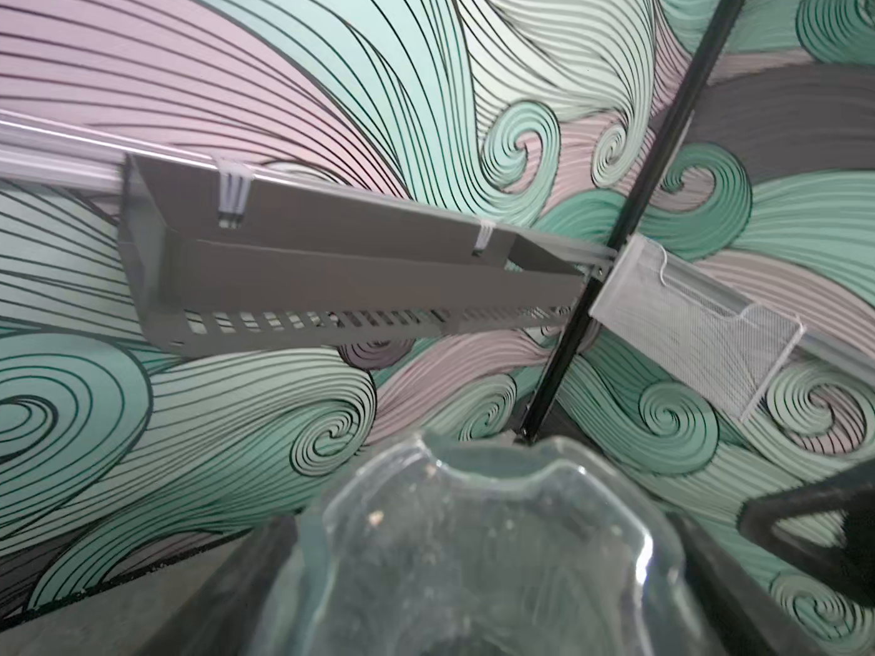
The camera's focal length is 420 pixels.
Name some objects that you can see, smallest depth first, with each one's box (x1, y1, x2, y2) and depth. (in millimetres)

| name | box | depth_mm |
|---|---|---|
| gray hanging basket | [119, 155, 584, 356] | 207 |
| white mesh basket | [590, 235, 805, 421] | 612 |

